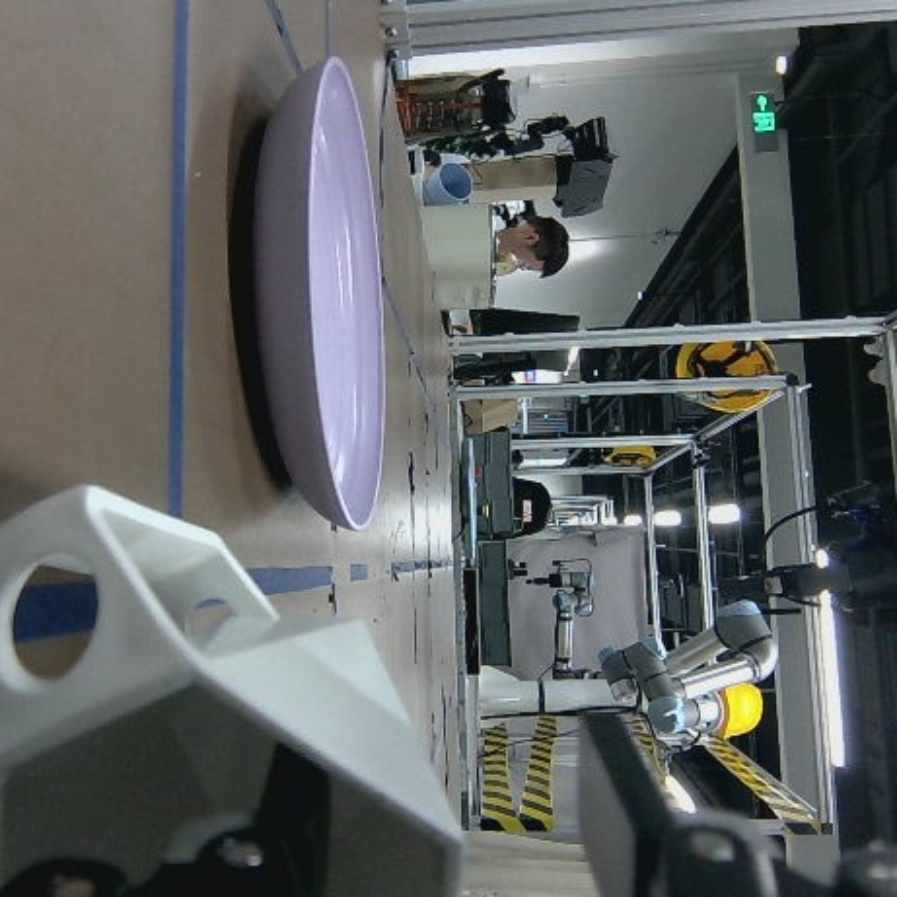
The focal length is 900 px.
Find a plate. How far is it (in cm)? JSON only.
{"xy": [308, 366], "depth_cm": 29.8}
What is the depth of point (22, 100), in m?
0.165
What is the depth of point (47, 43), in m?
0.176
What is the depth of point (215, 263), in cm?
28.1
